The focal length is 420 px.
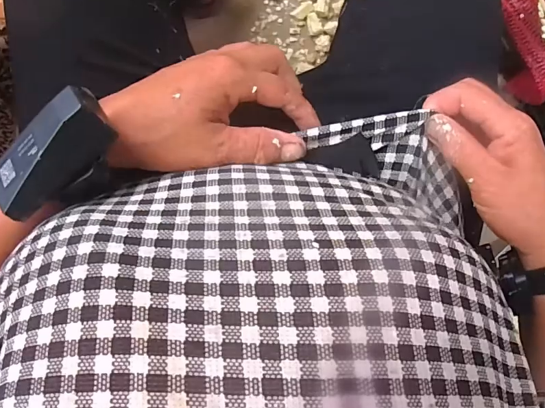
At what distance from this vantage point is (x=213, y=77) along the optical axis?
0.761ft

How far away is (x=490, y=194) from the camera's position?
0.24 metres

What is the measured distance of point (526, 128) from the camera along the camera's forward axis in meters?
0.23

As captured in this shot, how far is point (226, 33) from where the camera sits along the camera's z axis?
0.76 metres

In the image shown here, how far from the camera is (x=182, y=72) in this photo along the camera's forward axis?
231 mm

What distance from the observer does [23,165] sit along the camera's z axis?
0.562 ft

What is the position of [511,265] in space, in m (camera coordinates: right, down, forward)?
(0.165, 0.035, 0.253)

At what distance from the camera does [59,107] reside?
0.554 ft

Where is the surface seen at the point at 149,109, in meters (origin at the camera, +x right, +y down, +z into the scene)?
(-0.066, -0.053, 0.219)

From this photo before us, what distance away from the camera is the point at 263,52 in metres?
0.28

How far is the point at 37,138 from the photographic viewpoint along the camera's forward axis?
0.17 meters

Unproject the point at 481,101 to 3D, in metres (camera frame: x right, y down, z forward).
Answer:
(0.134, -0.071, 0.242)
